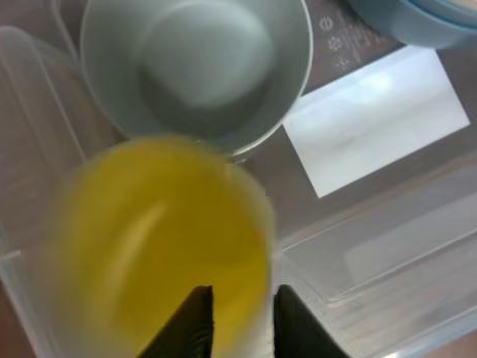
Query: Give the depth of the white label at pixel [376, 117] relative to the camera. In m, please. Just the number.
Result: 0.237
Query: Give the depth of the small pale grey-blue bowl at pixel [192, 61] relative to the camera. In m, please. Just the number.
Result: 0.218
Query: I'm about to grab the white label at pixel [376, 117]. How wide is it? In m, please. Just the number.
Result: 0.069
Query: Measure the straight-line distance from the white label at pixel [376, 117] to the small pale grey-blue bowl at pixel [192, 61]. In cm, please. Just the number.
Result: 13.4
